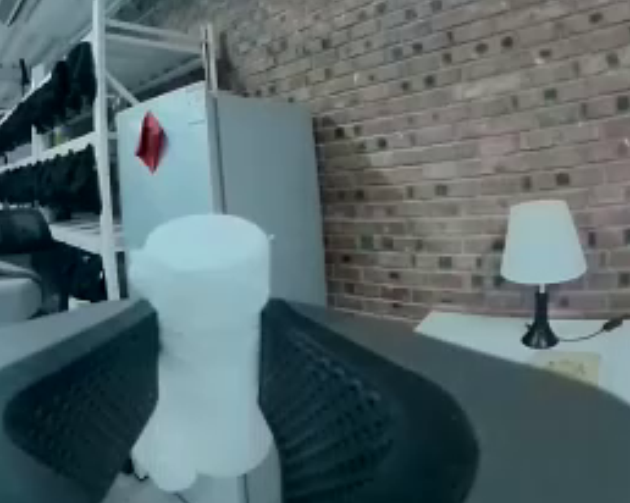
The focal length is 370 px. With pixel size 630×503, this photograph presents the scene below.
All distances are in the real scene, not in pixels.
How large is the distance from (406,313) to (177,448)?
4.303 feet

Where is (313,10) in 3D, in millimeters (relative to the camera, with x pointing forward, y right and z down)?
(1253, 37, -918)

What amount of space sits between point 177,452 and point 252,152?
39.73 inches

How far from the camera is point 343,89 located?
1.29 metres

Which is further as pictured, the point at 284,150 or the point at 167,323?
the point at 284,150

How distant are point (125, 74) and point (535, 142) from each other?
1.81 m

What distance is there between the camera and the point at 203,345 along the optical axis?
109 millimetres

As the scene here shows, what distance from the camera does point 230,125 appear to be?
969 mm

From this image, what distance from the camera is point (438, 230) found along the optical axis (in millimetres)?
1241

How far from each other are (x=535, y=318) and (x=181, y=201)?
1004mm

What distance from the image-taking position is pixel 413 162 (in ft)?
4.02

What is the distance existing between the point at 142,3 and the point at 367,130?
6.042 feet

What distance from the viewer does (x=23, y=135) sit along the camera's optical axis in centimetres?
178.0

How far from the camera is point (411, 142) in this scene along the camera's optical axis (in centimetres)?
121.0

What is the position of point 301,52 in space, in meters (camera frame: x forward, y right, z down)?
(1.336, -0.024, -0.777)

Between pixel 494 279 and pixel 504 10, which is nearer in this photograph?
pixel 504 10

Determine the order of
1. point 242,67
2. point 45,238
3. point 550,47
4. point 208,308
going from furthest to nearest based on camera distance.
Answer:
point 242,67, point 45,238, point 550,47, point 208,308

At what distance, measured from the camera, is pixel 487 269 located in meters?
1.18

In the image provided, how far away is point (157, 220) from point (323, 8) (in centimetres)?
101.0

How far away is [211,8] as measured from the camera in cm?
154.1

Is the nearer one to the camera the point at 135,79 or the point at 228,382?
the point at 228,382

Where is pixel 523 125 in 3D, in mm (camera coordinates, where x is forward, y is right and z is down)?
(1012, 615, -318)

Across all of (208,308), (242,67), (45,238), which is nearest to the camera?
(208,308)
